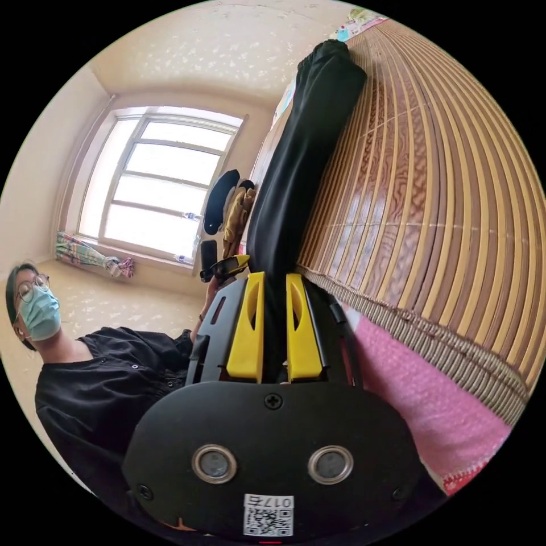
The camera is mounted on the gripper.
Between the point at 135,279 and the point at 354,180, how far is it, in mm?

2156 millimeters

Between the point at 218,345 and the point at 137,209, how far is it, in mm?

2275 millimeters

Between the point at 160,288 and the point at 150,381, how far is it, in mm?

1709 millimeters

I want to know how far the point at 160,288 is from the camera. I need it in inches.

63.3 inches

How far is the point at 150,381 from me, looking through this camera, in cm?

25.3 centimeters

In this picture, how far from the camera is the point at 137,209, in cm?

141.2 centimeters

